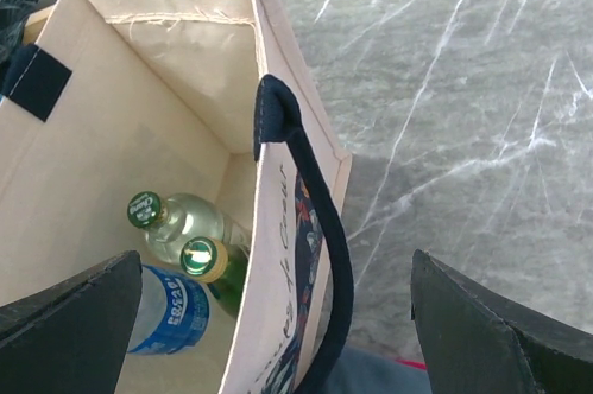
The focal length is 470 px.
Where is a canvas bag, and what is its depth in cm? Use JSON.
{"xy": [131, 100], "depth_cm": 36.1}
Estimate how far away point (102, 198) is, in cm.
35.7
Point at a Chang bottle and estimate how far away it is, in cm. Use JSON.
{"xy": [170, 220], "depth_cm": 34.3}
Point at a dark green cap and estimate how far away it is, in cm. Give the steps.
Pixel: (144, 208)
Endpoints: (144, 191), (144, 227)
Span in the image = 227 - 191 = 36 px
True span: about 2.6 cm
Distance = focal length * true span / span in the image = 470 * 2.6 / 36 = 33.9 cm
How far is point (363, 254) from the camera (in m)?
0.45
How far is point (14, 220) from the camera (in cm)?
28.9
